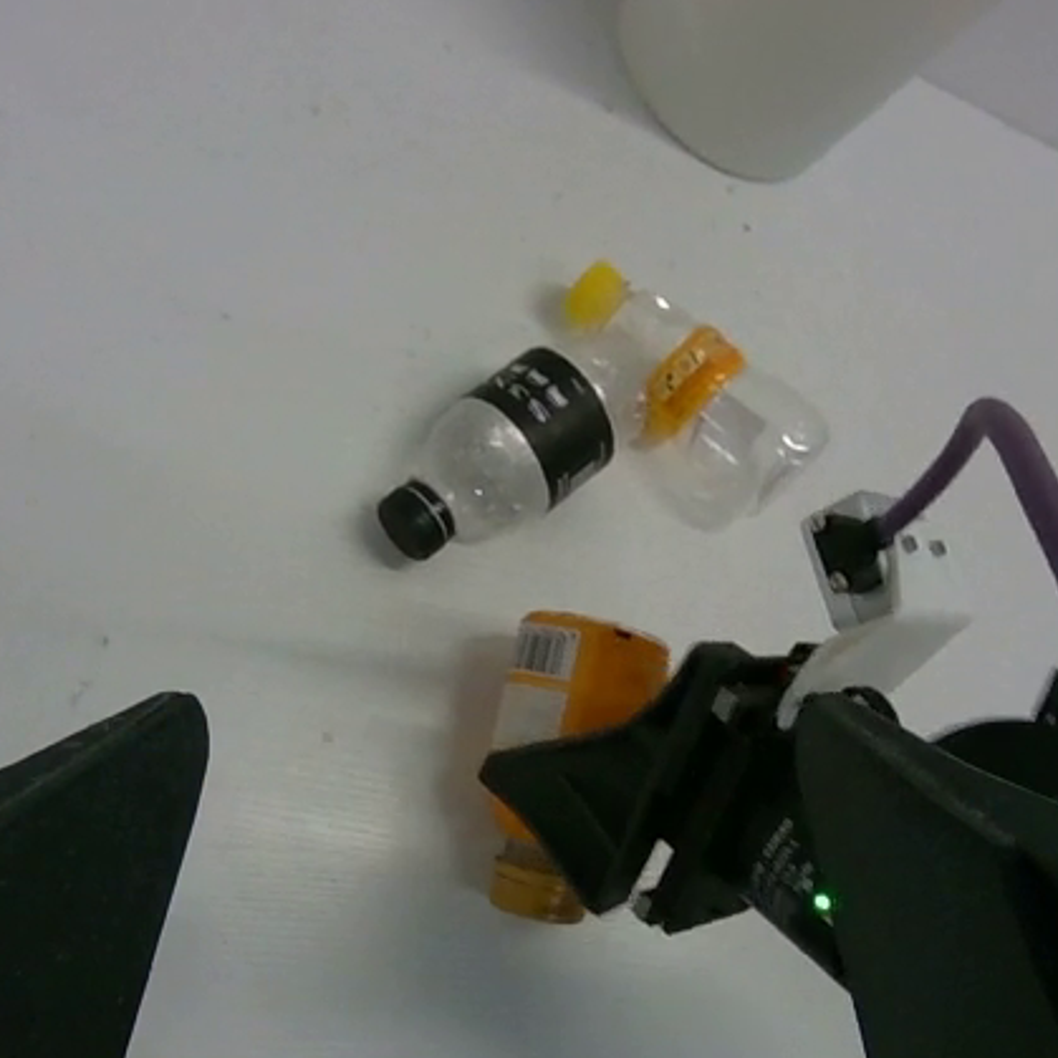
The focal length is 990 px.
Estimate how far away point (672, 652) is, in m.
0.471
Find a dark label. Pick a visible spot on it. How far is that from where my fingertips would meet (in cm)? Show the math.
Where the fingertips would meet: at (497, 713), depth: about 14.9 cm
Dark label: at (544, 395), depth: about 41.7 cm
Ahead = object depth - fingertip depth = 41.7 - 14.9 = 26.8 cm
Right of the fingertips: about 0.9 cm
Down from the fingertips: about -10.5 cm
Distance = sqrt(ahead^2 + right^2 + down^2) = sqrt(26.8^2 + 0.9^2 + (-10.5)^2) = 28.8 cm
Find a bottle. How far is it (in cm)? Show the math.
Pixel: (728, 433)
Edges: (571, 286), (777, 491)
Size in pixels = sqrt((777 - 571)^2 + (491 - 286)^2) = 291 px
Real size: about 15.1 cm
Distance = focal length * real size / size in pixels = 990 * 15.1 / 291 = 51.4 cm
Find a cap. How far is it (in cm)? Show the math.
Pixel: (415, 516)
Edges: (388, 492), (444, 547)
Size in pixels = sqrt((444 - 388)^2 + (547 - 492)^2) = 78 px
Real size: about 3.2 cm
Distance = focal length * real size / size in pixels = 990 * 3.2 / 78 = 40.6 cm
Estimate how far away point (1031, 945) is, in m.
0.079
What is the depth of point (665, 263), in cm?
54.2
